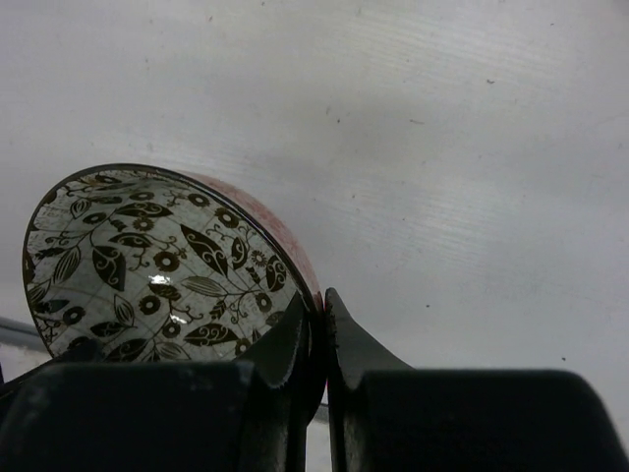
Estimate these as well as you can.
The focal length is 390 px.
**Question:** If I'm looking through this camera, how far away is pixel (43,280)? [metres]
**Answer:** about 0.153 m

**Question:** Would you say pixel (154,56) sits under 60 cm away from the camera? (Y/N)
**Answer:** Y

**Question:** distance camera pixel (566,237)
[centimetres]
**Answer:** about 28.8 cm

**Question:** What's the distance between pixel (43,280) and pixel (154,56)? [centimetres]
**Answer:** about 19.3 cm

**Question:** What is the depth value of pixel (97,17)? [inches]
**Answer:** about 10.7 in

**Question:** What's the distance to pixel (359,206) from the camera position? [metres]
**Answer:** about 0.299 m

